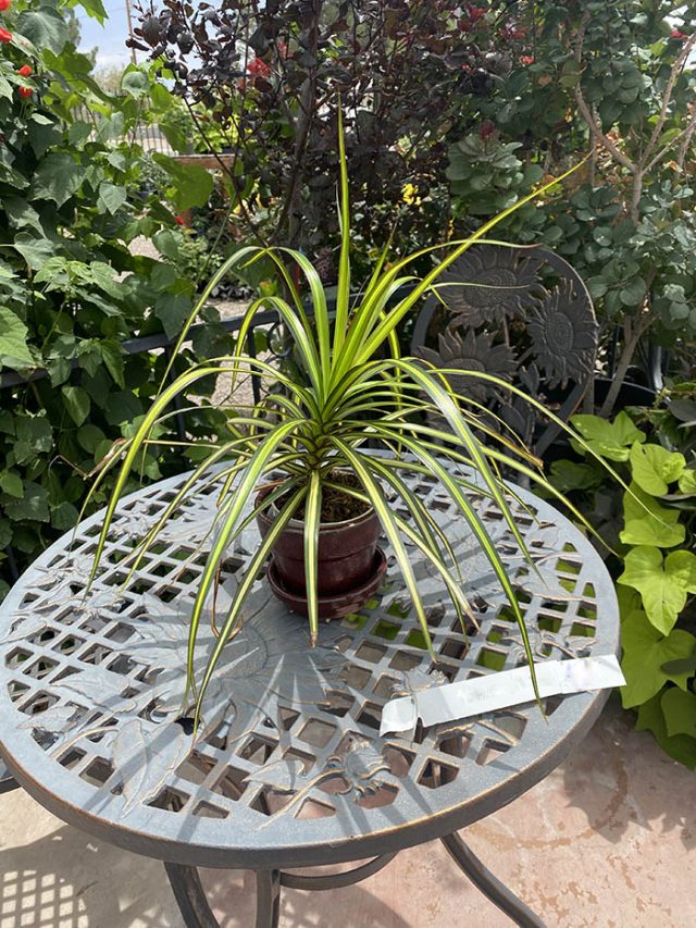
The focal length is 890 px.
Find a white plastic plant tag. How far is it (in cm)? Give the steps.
Pixel: (499, 691)
Opposite edges: (382, 717), (619, 667)
Span in pixels = √((619 - 382)² + (717 - 667)²) = 242 px
True span ≈ 24.7 cm
Depth = focal length × true span / span in pixels = 890 × 24.7 / 242 = 90.8 cm
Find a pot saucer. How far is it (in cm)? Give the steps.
Pixel: (334, 601)
Opposite edges: (278, 598), (380, 584)
Span in pixels = √((380 - 278)² + (598 - 584)²) = 103 px
True span ≈ 11.6 cm
Depth = focal length × true span / span in pixels = 890 × 11.6 / 103 = 100.2 cm
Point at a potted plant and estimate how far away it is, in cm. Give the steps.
Pixel: (336, 437)
Opposite edges: (197, 707), (554, 181)
Span in pixels = √((554 - 197)² + (707 - 181)²) = 636 px
True span ≈ 71.0 cm
Depth = focal length × true span / span in pixels = 890 × 71.0 / 636 = 99.4 cm
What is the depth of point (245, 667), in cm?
96.8
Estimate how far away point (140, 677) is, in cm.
96.4
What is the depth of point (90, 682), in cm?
95.5
